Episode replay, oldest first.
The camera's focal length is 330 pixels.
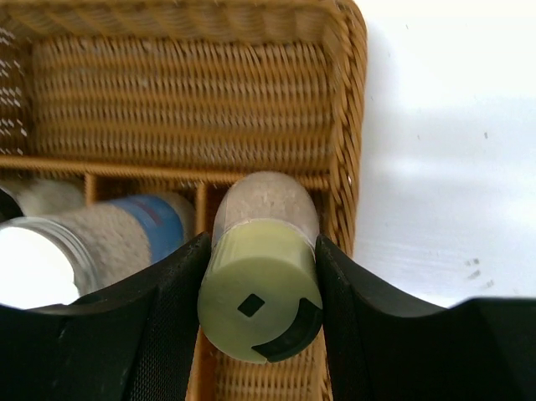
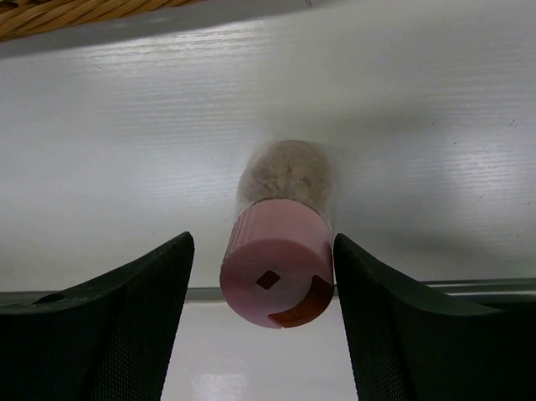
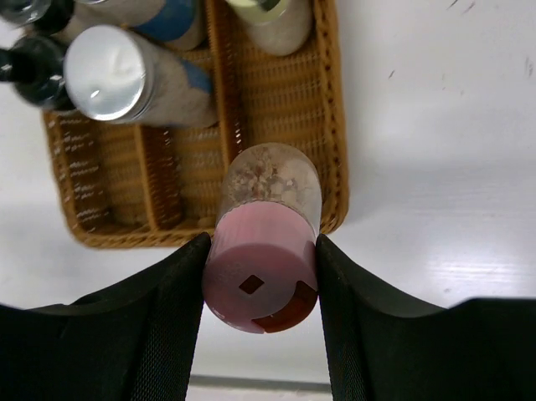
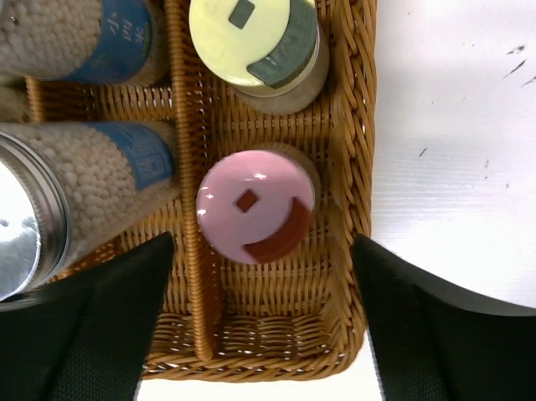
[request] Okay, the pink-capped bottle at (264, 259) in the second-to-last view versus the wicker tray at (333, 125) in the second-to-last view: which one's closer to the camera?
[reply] pink-capped bottle
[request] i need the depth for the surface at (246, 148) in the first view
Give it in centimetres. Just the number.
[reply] 27
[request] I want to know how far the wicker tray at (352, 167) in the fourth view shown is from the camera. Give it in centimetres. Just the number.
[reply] 18
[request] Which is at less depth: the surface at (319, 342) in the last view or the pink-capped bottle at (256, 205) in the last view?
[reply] pink-capped bottle at (256, 205) in the last view
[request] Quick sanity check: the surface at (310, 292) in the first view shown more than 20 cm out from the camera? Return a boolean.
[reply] False
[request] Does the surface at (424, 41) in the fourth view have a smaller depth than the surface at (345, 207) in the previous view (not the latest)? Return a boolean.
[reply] True
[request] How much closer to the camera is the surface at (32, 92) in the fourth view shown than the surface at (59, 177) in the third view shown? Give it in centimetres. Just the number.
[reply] 15
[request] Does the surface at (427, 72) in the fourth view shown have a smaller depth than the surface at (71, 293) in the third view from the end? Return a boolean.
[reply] False
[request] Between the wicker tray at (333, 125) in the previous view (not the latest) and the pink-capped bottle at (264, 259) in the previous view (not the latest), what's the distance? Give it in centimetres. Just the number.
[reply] 19
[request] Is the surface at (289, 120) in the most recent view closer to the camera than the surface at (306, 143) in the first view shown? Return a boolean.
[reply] True
